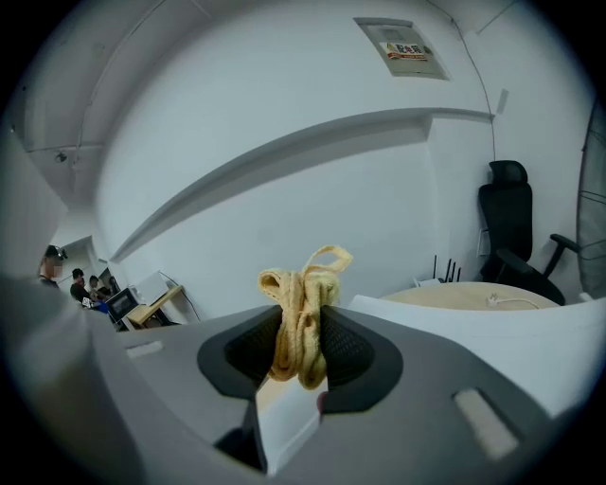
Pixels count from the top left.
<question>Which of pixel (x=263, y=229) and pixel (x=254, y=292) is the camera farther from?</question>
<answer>Pixel (x=254, y=292).</answer>
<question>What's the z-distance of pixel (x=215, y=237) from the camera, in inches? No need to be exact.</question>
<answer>41 in, roughly.</answer>
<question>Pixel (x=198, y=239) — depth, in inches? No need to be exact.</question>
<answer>Looks like 42 in.</answer>
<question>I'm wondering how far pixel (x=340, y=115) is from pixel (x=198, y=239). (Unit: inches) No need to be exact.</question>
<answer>roughly 52 in</answer>
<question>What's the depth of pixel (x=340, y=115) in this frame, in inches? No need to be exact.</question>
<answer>It's 21 in away.</answer>
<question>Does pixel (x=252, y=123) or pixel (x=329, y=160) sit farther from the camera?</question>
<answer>Pixel (x=329, y=160), it's more distant.</answer>
